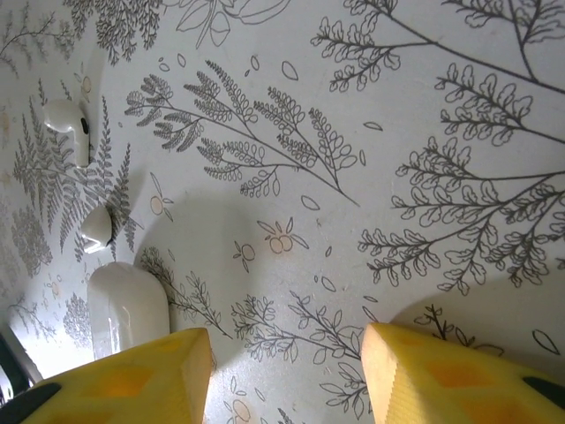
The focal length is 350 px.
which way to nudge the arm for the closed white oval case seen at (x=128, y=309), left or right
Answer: left
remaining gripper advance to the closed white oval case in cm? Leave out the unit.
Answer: 3.6
